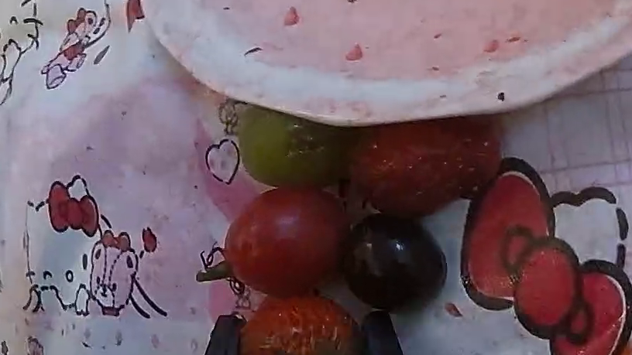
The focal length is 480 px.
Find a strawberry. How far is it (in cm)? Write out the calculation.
Position in the image: (410, 170)
Opposite edges: (351, 174), (499, 163)
Size in pixels = √((499 - 351)² + (174 - 163)²) = 148 px
Real size ≈ 3.6 cm
Distance from the camera = focal length × real size / size in pixels = 480 × 3.6 / 148 = 11.7 cm
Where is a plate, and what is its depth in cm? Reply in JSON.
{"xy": [444, 2], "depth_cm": 12.4}
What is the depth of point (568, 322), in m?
0.10
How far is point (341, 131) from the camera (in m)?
0.11
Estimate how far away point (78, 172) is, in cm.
16.7
